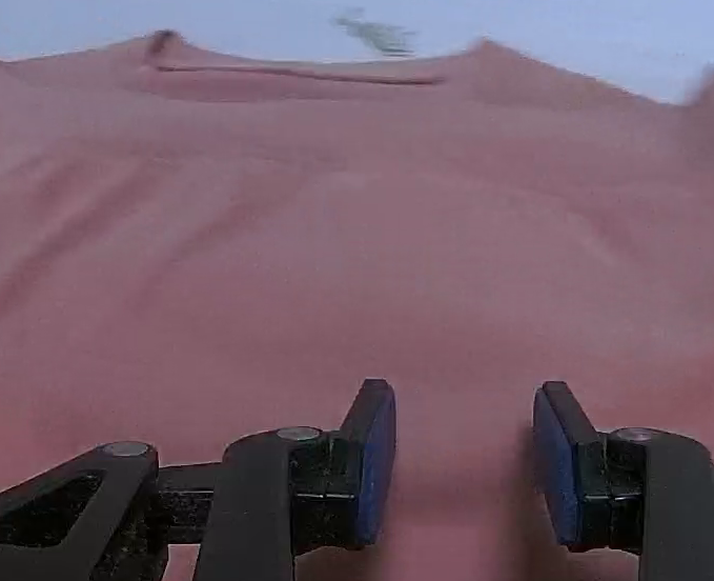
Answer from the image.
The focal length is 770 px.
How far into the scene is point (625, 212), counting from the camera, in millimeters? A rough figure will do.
274 mm
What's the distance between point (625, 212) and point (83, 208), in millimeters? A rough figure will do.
208 mm
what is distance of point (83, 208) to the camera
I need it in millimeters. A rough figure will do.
298 mm
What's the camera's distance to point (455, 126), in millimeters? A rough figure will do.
322 mm
